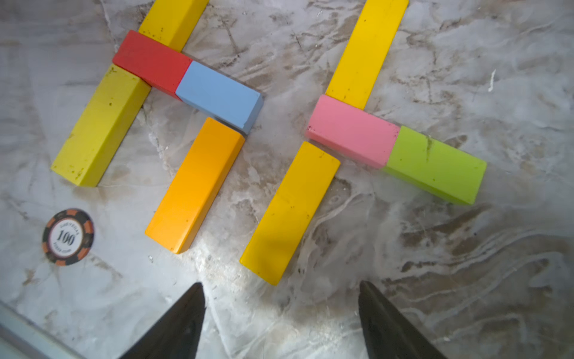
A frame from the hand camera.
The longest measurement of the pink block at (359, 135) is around two inches.
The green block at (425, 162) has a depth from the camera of five inches.
